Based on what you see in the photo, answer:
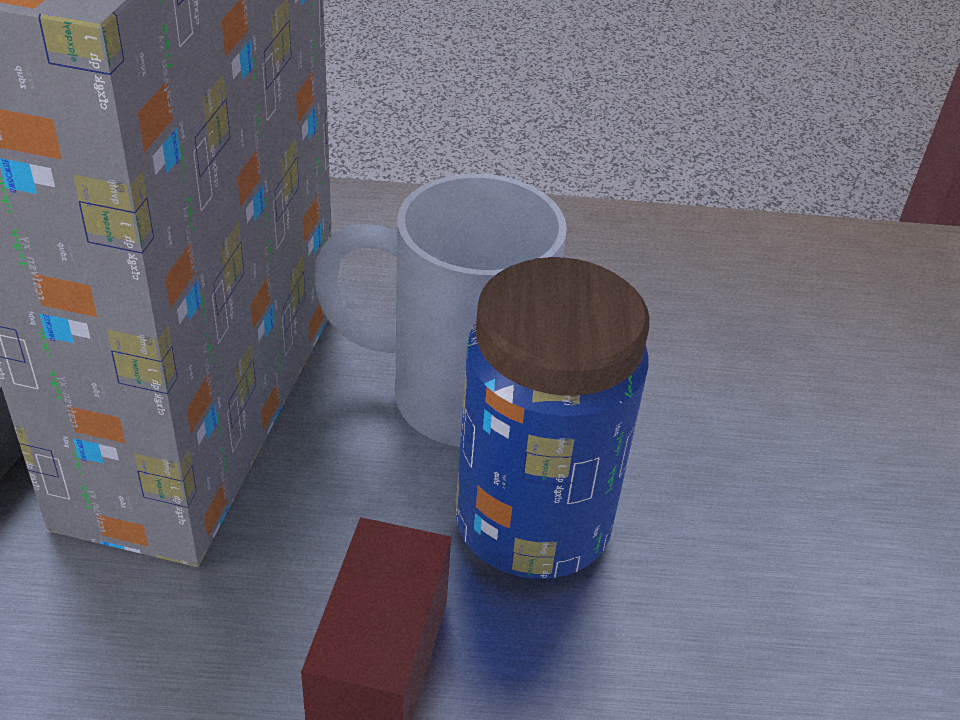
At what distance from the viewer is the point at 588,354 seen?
0.37 m

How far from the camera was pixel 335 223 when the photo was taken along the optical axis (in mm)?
604

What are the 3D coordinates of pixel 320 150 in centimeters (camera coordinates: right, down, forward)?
(-6.7, -8.8, 48.1)

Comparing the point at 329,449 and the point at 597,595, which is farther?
the point at 329,449

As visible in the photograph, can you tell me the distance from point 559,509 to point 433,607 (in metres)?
0.06

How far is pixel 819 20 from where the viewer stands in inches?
84.84

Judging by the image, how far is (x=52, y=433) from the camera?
40.3 cm

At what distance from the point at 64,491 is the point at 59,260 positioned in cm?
11.6

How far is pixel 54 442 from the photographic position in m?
0.41

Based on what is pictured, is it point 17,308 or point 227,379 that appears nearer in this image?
point 17,308

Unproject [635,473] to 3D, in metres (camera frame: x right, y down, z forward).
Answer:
(0.066, 0.048, 0.487)

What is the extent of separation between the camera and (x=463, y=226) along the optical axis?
19.29 inches

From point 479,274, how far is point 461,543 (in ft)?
0.36

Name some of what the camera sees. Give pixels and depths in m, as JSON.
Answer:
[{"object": "block", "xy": [378, 625], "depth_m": 0.378}]

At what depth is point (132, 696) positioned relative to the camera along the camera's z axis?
15.65 inches

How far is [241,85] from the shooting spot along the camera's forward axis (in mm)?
382

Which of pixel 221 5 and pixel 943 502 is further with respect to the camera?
pixel 943 502

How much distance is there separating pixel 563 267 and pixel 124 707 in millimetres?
216
